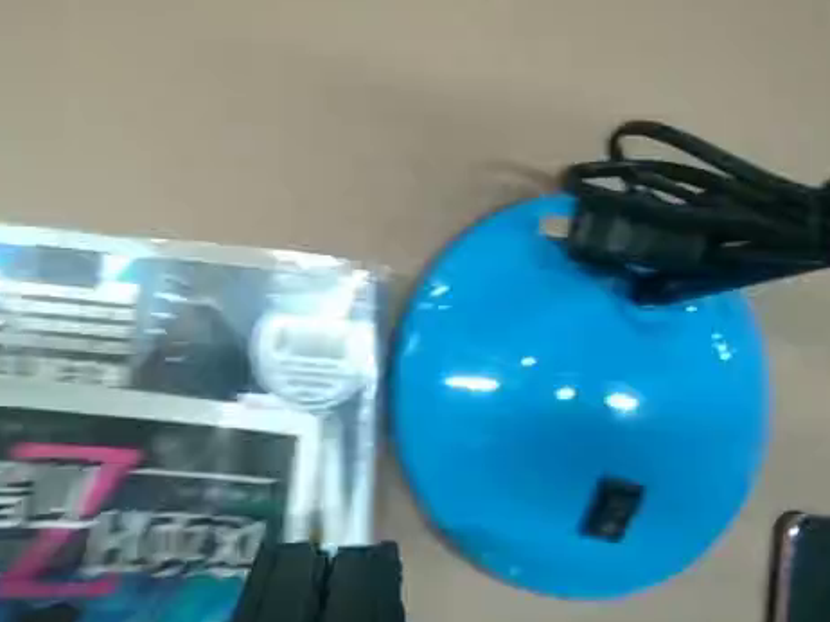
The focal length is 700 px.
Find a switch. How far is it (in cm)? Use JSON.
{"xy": [613, 507], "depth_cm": 20.8}
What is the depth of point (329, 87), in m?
0.232
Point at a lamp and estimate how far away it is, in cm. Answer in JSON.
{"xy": [565, 412], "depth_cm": 23.5}
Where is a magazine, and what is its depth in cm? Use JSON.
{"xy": [27, 466], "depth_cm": 18.1}
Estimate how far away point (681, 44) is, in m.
0.260
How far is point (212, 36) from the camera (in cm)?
22.5
